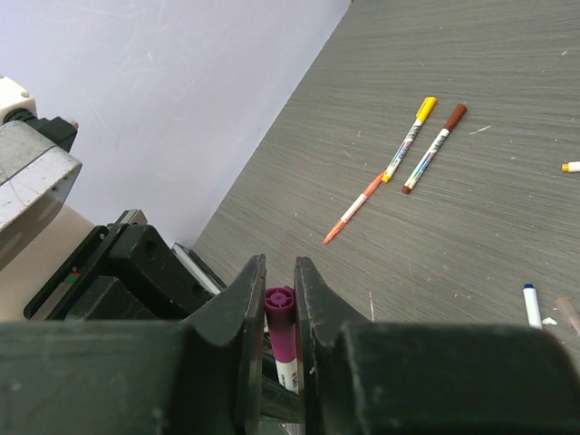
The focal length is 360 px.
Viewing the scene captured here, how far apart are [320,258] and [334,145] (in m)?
0.20

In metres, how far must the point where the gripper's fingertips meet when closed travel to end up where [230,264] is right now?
0.49

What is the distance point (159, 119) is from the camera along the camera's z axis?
0.69 meters

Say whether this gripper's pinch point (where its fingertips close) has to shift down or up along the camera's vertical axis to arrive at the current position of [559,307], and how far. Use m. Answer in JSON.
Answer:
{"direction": "down", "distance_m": 0.058}

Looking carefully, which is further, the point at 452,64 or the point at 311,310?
the point at 452,64

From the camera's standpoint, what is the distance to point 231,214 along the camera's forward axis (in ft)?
2.26

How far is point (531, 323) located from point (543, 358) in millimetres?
358

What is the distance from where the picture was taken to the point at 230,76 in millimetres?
749

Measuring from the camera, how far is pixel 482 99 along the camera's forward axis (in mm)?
451

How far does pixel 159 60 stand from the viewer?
65.8 cm

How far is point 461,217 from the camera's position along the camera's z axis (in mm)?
404

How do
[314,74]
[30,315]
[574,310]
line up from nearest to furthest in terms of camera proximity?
[30,315]
[574,310]
[314,74]

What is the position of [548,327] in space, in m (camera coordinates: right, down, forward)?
(0.234, 0.094, 0.312)

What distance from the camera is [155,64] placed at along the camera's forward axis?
2.152 feet

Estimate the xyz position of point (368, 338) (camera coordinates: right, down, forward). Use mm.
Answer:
(8, 11, 34)

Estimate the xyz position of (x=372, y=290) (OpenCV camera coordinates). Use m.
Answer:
(0.107, 0.084, 0.434)

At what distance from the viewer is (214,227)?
70.7cm

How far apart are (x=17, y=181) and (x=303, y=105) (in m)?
0.64

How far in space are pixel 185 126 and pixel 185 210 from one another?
0.18m

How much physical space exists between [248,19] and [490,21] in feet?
1.50

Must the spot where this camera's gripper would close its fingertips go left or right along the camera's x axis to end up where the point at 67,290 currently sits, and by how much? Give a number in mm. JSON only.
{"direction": "left", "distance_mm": 83}

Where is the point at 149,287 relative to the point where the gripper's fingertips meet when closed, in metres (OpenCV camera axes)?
(-0.056, 0.011, 0.003)

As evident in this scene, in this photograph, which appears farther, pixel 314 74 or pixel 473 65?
pixel 314 74

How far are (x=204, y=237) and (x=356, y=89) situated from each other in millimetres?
399

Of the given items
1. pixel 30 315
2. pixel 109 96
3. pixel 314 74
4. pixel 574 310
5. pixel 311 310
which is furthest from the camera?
pixel 314 74

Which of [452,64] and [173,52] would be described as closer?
[452,64]

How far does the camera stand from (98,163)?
652 millimetres
